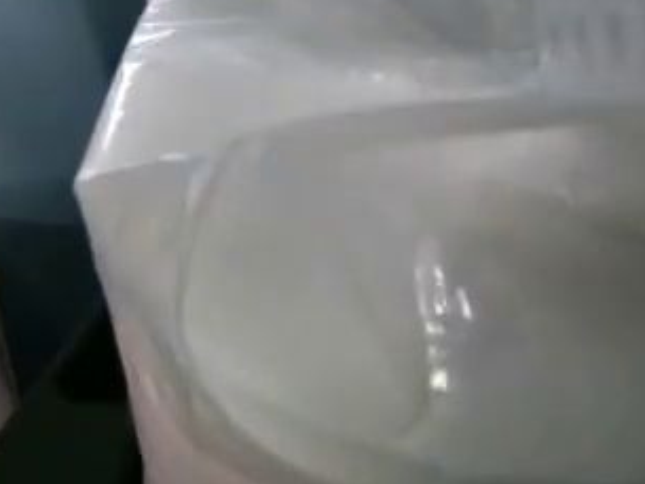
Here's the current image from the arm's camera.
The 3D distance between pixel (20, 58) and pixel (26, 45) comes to one centimetre.
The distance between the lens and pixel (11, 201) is twenty-eight centimetres.
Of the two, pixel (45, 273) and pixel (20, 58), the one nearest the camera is pixel (45, 273).
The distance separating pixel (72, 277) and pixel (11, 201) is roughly four centimetres.
